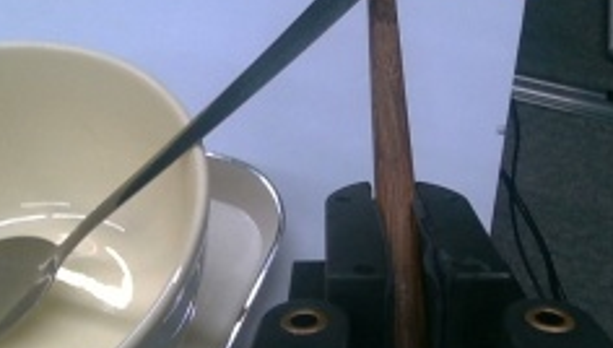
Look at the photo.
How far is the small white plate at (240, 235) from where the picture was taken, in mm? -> 207mm.
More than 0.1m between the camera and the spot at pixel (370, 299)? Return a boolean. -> False
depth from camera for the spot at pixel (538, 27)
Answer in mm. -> 1391mm.
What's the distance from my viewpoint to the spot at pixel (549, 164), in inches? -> 44in.
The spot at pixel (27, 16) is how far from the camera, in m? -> 0.30m.
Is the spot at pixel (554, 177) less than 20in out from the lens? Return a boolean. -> False
